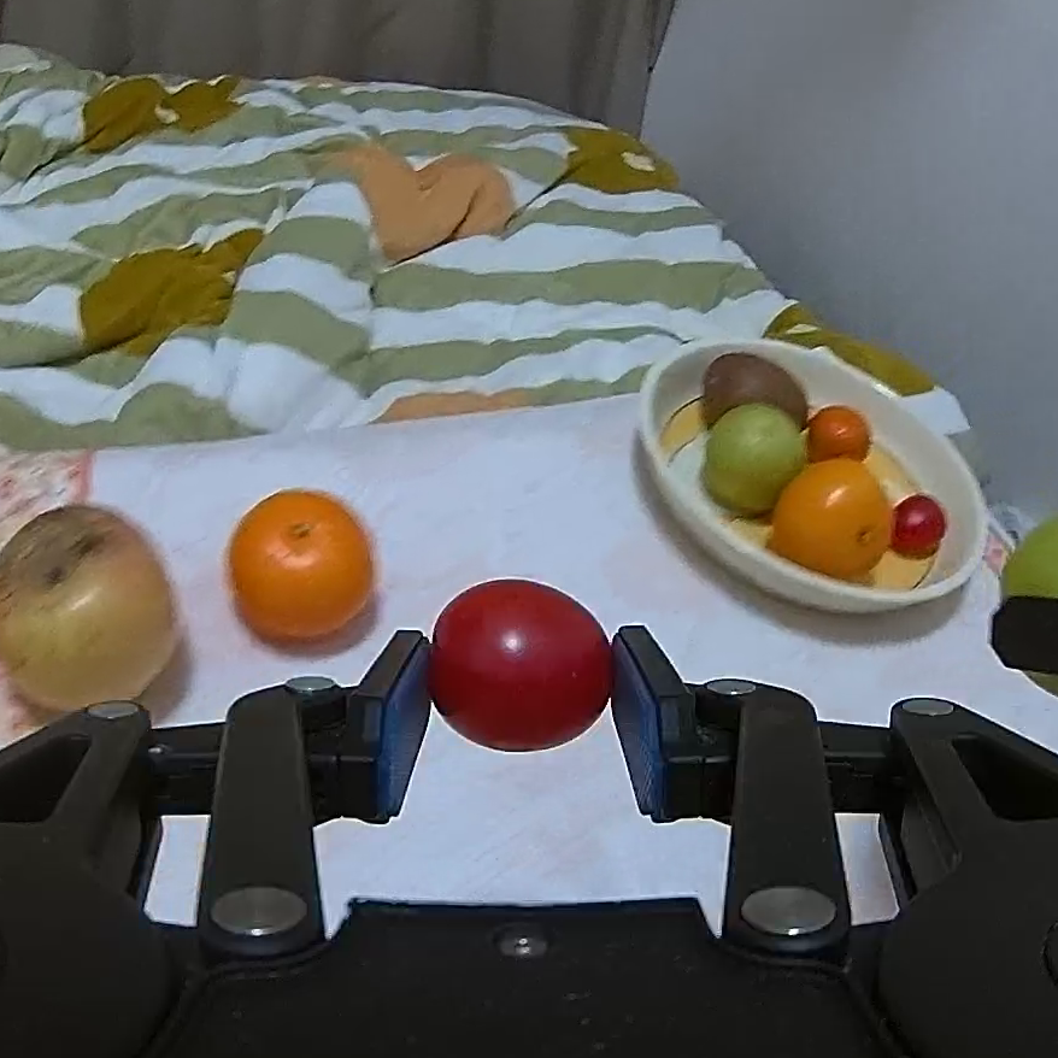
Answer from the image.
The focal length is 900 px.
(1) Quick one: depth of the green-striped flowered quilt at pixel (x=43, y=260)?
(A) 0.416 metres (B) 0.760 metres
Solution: (B) 0.760 metres
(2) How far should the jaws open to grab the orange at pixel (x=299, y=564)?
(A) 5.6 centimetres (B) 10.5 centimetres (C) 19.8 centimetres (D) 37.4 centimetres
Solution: (A) 5.6 centimetres
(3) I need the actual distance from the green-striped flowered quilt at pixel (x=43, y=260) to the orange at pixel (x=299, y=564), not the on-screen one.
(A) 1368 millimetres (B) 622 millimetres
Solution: (B) 622 millimetres
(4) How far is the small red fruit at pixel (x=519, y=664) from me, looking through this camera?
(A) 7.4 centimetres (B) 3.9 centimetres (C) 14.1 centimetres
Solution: (C) 14.1 centimetres
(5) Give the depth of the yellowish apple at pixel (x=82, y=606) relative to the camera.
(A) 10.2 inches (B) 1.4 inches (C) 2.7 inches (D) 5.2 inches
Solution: (A) 10.2 inches
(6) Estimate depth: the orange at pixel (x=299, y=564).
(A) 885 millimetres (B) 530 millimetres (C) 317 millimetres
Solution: (C) 317 millimetres
